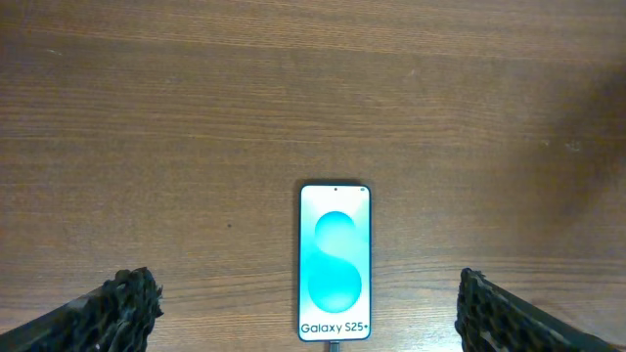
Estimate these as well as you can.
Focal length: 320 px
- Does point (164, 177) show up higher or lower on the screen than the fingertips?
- Higher
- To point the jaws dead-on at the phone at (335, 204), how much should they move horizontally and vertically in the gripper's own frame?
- Right 23 millimetres; down 100 millimetres
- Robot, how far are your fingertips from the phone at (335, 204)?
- Roughly 237 millimetres
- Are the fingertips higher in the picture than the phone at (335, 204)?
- No
